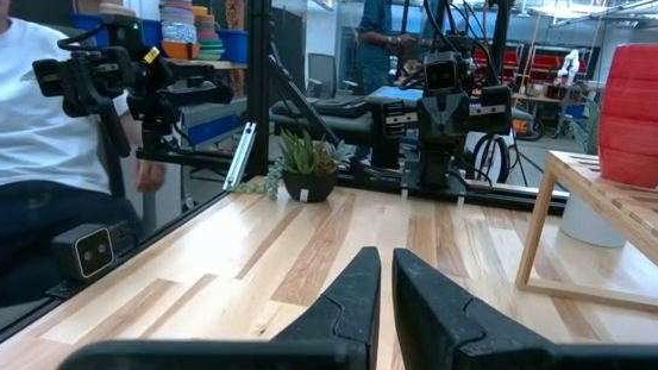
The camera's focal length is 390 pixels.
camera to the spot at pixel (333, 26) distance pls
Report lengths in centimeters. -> 410 centimeters
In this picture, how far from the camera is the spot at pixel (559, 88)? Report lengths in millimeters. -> 3859 millimeters
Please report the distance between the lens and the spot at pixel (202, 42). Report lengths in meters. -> 2.72 meters
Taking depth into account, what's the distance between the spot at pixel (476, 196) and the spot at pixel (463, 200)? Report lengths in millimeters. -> 32 millimeters
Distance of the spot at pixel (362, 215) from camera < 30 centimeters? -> No
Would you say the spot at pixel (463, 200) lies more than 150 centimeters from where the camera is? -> No
